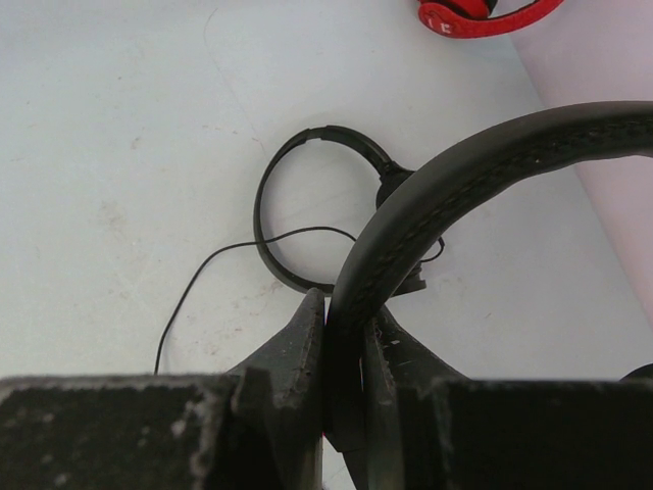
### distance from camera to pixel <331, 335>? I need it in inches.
4.4 inches

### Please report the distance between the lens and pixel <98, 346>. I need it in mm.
339 millimeters

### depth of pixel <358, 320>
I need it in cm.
11.0 centimeters

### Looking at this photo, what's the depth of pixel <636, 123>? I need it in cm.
9.1 centimeters

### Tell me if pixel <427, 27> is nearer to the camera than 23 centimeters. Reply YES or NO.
NO

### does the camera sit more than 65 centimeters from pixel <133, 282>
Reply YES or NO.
NO

